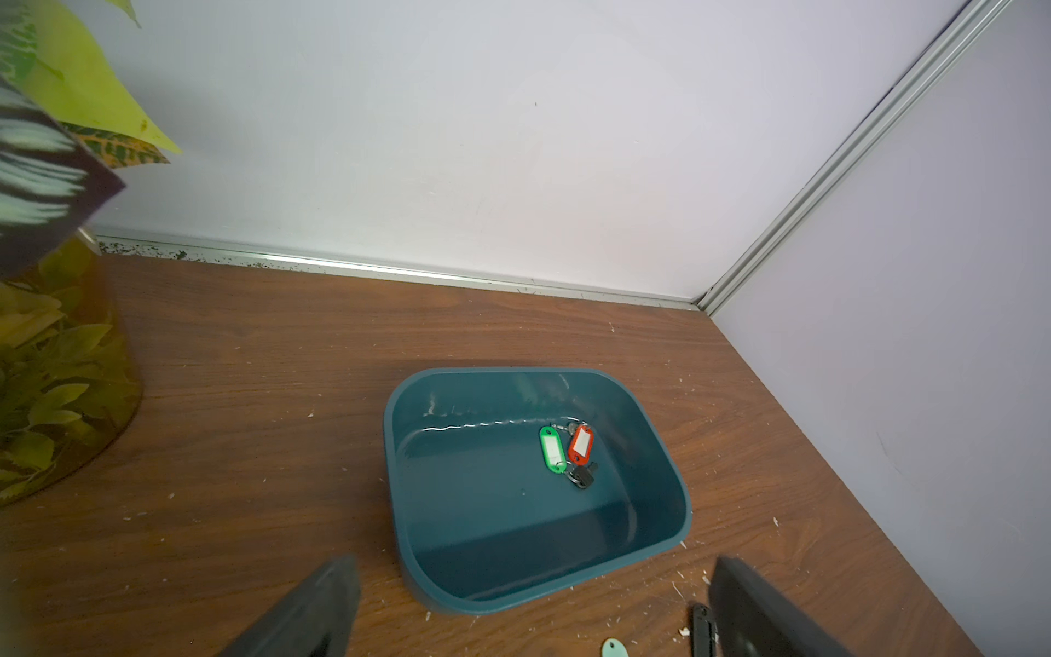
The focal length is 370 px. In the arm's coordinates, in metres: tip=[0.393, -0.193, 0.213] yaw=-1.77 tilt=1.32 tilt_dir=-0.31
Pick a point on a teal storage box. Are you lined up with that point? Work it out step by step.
Teal storage box: at (512, 574)
Where the gripper would land if lowered straight down: below the picture
Gap right in the picture ≈ 0.072 m
Gap up in the picture ≈ 0.068 m
Picture right, in the arm's axes = (cos(yaw), sin(yaw)) = (cos(-1.77), sin(-1.77)) = (-0.198, -0.980)
Picture up, in the arm's axes = (-sin(yaw), cos(yaw)) = (0.980, -0.198)
Move = gap right × picture right + gap up × picture up = 0.072 × (-0.198, -0.980) + 0.068 × (0.980, -0.198) = (0.052, -0.084) m
New position = tip + move = (0.393, -0.193) + (0.052, -0.084) = (0.445, -0.277) m
Length of the move = √(0.052² + (-0.084)²) = 0.099 m
Lined up (within 0.02 m)? 0.099 ≥ 0.02, so no
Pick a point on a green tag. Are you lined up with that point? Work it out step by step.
Green tag: at (552, 449)
Where the gripper would land if lowered straight down: below the picture
Gap right in the picture ≈ 0.109 m
Gap up in the picture ≈ 0.178 m
Picture right, in the arm's axes = (cos(yaw), sin(yaw)) = (cos(-1.77), sin(-1.77)) = (-0.198, -0.980)
Picture up, in the arm's axes = (-sin(yaw), cos(yaw)) = (0.980, -0.198)
Move = gap right × picture right + gap up × picture up = 0.109 × (-0.198, -0.980) + 0.178 × (0.980, -0.198) = (0.153, -0.142) m
New position = tip + move = (0.393, -0.193) + (0.153, -0.142) = (0.546, -0.335) m
Length of the move = √(0.153² + (-0.142)²) = 0.209 m
Lined up (within 0.02 m)? 0.209 ≥ 0.02, so no
